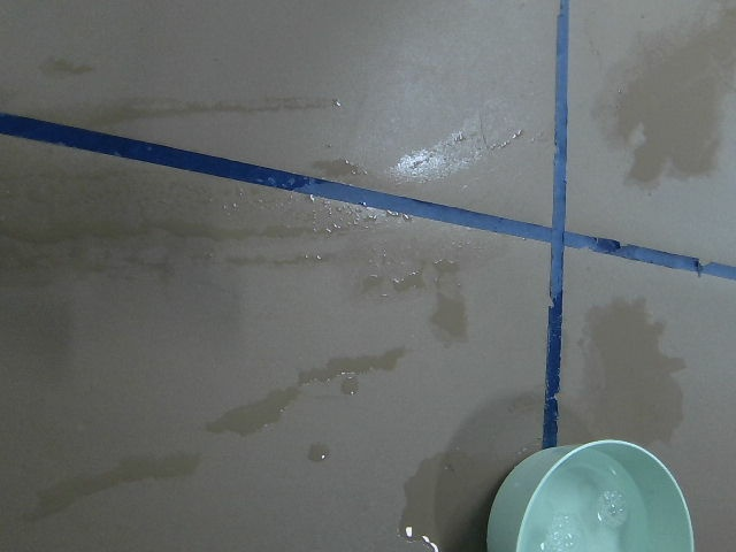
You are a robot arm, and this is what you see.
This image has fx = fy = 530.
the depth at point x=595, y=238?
Around 35.7 centimeters.
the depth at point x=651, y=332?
Around 36.5 centimeters.
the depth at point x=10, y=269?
Around 24.0 centimeters.
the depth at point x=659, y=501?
Around 31.1 centimeters.
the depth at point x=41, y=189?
Around 24.8 centimeters.
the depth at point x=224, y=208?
Around 27.6 centimeters.
